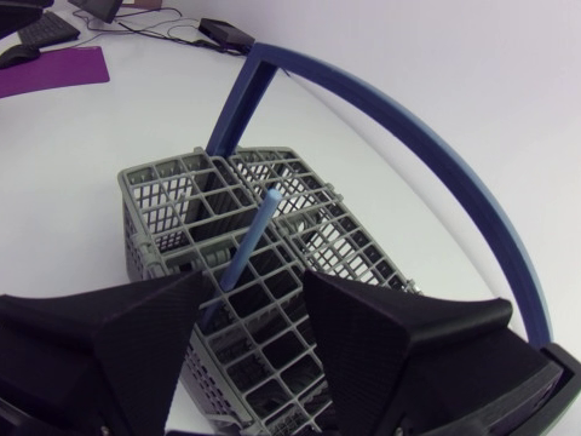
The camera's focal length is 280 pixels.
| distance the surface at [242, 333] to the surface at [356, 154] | 21.3 in |
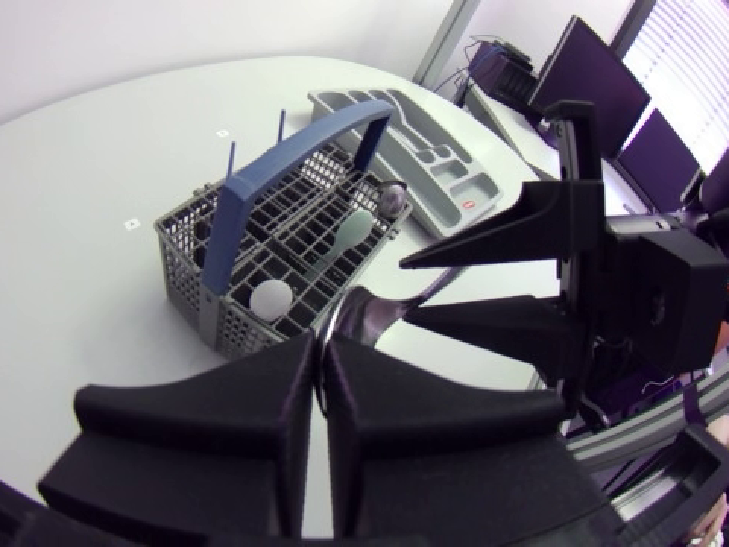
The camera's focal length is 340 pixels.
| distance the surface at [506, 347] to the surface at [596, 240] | 2.4 in |
